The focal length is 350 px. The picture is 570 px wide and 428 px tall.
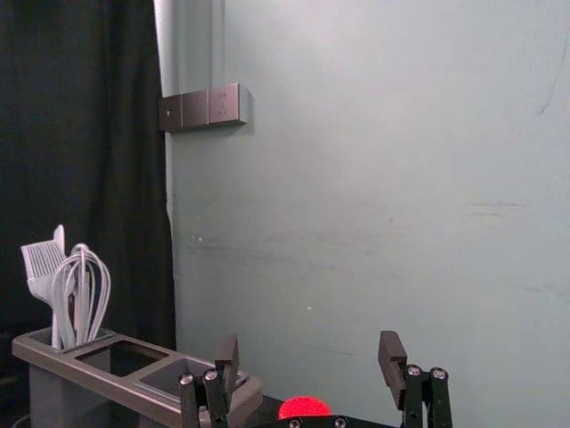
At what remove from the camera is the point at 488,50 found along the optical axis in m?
0.608

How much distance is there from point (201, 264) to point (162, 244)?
117mm

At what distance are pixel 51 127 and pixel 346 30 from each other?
683mm

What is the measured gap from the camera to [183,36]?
92.6cm

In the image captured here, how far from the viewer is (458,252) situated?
64.6cm

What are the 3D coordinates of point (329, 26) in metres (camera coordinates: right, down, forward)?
(0.097, -0.400, 0.740)

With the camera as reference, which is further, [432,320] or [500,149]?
[432,320]

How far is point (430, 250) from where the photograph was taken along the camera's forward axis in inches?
26.32

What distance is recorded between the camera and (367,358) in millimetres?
737

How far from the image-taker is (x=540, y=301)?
591 mm

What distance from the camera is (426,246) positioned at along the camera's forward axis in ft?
2.206

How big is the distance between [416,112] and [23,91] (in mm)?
817

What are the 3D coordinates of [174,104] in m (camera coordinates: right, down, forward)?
(-0.284, -0.283, 0.901)

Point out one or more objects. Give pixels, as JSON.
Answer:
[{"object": "cap", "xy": [303, 407]}]

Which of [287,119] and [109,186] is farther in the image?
[109,186]

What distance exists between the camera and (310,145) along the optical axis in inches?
30.42

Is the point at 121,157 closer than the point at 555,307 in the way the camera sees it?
No

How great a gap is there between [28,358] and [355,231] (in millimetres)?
580
